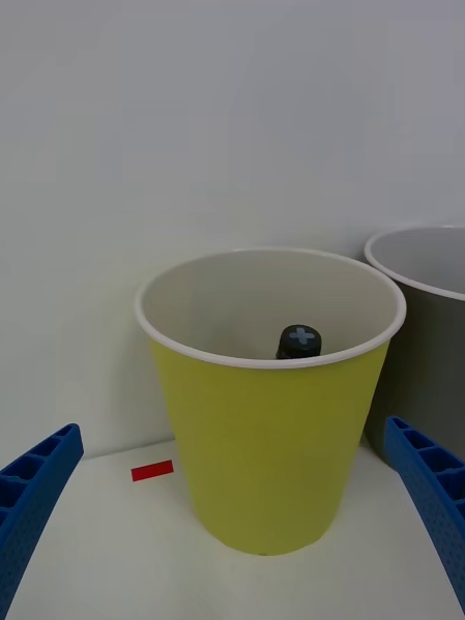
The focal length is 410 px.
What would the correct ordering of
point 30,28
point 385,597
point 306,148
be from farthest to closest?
point 306,148
point 385,597
point 30,28

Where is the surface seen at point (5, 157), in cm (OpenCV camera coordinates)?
(-18.2, -12.2, 32.7)

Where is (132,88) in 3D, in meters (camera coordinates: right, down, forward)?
(-0.082, -0.181, 0.334)

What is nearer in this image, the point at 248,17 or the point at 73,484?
the point at 248,17

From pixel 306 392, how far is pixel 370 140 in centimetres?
28.8

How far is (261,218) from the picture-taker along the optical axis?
0.41 m

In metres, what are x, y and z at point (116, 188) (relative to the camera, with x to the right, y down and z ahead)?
(-0.102, -0.107, 0.360)

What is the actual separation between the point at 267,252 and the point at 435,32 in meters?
0.26

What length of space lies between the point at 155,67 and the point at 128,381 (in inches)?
11.88

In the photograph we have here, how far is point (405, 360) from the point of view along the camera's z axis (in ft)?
1.22

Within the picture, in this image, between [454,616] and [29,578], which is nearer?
[454,616]

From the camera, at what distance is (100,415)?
455 mm

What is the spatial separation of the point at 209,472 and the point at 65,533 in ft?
0.60

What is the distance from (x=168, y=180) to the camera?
36.9 centimetres

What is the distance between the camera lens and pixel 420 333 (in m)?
0.34

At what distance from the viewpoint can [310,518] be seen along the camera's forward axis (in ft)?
1.13

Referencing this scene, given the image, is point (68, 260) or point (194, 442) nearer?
point (194, 442)

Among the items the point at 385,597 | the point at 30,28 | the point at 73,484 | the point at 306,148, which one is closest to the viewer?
the point at 30,28

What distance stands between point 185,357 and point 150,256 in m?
0.17

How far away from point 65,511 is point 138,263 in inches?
10.41

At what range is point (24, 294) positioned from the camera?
375 millimetres

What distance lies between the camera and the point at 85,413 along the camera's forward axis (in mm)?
448

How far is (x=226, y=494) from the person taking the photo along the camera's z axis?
326mm
